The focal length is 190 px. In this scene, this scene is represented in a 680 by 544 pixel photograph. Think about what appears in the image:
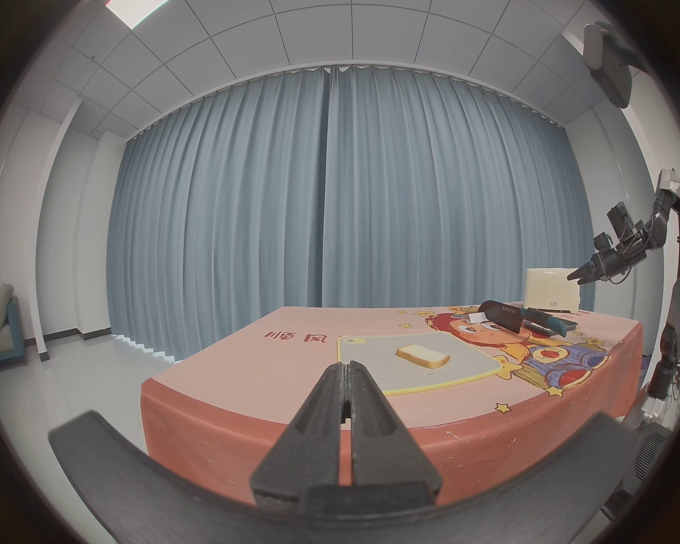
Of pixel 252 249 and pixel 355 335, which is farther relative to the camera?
pixel 252 249

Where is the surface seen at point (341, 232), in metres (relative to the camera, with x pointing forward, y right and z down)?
(1.214, 0.011, -0.246)

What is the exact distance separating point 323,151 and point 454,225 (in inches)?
42.95

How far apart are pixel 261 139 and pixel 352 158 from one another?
744 millimetres

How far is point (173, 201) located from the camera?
4.063ft

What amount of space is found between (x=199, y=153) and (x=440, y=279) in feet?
7.301

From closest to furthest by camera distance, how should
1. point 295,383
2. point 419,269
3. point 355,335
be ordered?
point 295,383 → point 355,335 → point 419,269

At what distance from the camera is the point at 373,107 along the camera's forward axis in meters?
1.198

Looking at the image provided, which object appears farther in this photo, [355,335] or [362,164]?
[362,164]

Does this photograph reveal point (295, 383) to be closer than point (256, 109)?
Yes

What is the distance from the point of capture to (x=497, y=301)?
1.138m

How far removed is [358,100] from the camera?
46.77 inches

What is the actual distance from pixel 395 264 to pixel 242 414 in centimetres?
115.1

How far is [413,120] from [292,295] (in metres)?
1.670

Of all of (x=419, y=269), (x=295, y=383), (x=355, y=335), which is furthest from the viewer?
(x=419, y=269)

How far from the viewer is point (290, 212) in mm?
1197

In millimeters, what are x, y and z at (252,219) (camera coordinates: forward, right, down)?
(1237, -632, -362)

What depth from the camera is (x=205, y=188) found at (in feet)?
4.008

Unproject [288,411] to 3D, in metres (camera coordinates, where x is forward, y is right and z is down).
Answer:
(0.164, -0.055, 0.151)

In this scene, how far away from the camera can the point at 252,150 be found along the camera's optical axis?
1.218 m

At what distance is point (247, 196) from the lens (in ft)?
4.070

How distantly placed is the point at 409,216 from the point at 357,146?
0.631 metres

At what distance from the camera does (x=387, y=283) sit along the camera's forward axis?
3.834 ft
